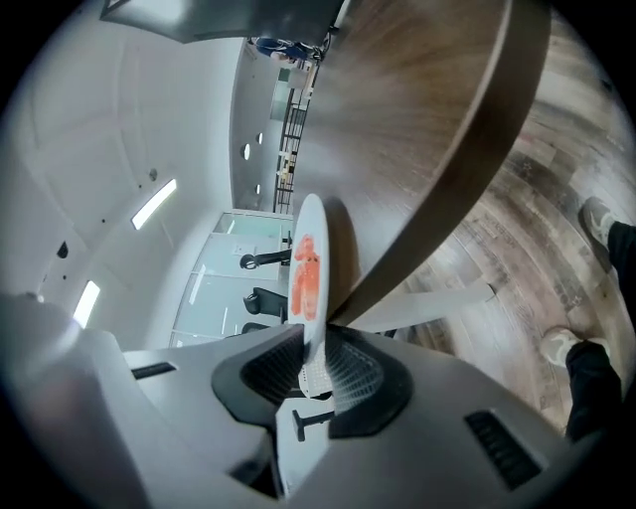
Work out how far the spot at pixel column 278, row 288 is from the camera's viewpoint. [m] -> 2.65 m
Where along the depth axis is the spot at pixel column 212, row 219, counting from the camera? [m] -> 3.49 m
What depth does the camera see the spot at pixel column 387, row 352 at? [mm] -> 65 mm
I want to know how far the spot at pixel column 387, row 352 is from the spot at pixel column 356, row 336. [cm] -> 2 cm
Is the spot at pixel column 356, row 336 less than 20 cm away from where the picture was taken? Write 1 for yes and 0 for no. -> 1
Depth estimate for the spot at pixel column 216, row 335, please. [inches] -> 74 in
